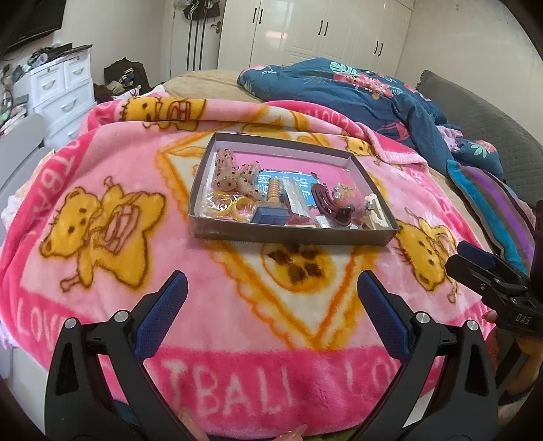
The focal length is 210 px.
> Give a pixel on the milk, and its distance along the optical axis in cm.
not in frame
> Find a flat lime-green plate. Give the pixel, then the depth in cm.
no flat lime-green plate in view
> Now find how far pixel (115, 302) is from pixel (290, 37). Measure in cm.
280 centimeters
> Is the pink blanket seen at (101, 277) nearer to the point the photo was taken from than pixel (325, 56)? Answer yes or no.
yes
